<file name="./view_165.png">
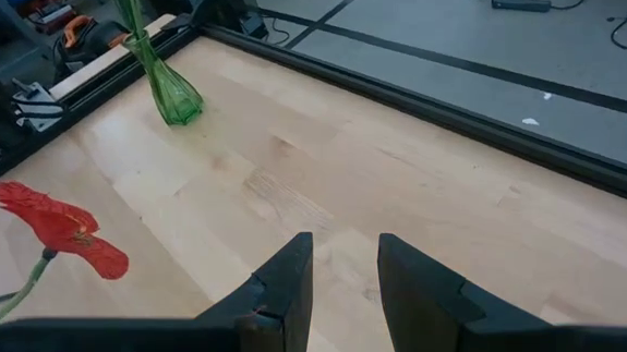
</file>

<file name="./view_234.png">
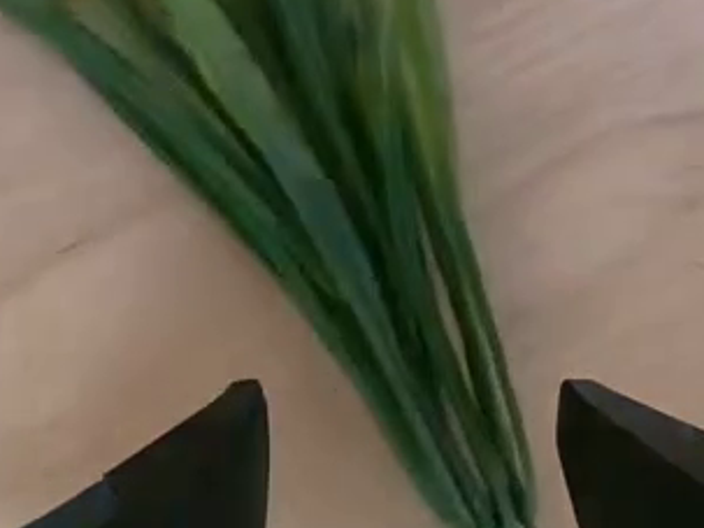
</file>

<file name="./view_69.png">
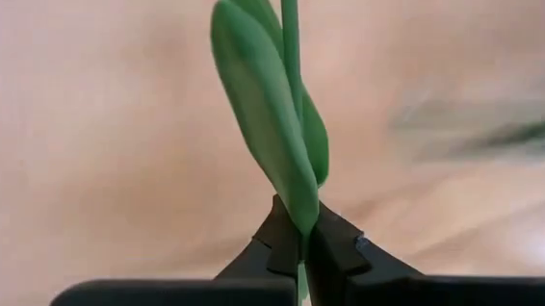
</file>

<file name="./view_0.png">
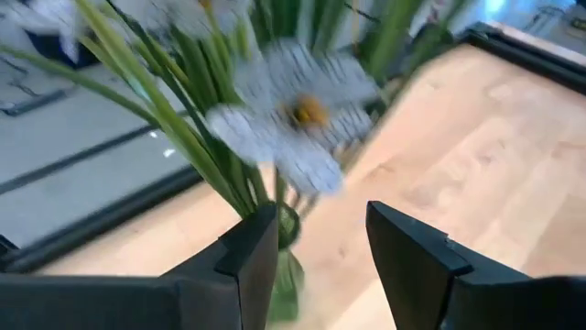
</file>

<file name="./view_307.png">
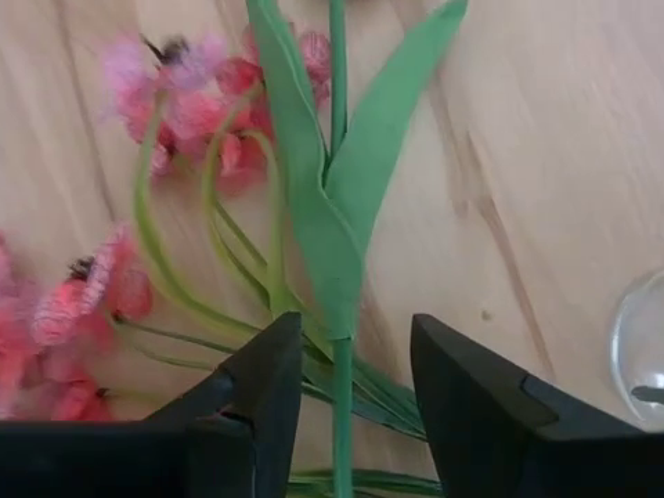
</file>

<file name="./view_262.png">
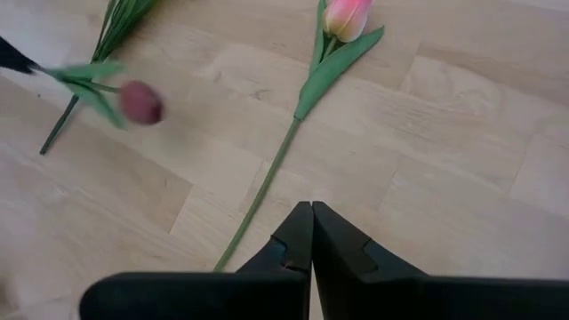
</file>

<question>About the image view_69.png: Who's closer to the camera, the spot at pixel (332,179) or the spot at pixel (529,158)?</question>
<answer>spot at pixel (332,179)</answer>
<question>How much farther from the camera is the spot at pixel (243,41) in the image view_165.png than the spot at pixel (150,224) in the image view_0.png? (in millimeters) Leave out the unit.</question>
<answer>295</answer>
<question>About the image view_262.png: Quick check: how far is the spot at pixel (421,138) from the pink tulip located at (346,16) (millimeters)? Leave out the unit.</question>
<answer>108</answer>
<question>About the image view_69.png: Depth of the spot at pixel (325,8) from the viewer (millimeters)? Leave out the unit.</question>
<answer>167</answer>
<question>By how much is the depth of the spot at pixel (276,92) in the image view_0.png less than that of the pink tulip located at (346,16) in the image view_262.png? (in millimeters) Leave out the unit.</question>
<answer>143</answer>
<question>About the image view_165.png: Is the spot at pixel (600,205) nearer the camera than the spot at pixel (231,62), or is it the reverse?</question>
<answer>spot at pixel (600,205)</answer>
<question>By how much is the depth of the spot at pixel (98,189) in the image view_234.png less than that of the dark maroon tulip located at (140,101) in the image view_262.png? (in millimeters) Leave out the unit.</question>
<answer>119</answer>
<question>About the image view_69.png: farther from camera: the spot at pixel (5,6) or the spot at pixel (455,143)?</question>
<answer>spot at pixel (455,143)</answer>
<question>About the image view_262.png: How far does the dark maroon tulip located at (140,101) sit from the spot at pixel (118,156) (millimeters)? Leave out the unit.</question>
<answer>84</answer>
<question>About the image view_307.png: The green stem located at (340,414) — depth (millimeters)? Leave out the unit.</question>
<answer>117</answer>
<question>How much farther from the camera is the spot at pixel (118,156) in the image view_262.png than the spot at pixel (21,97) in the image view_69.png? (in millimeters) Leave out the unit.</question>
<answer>169</answer>
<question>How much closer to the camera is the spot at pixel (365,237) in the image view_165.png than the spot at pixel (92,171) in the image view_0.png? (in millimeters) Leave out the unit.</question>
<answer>1097</answer>
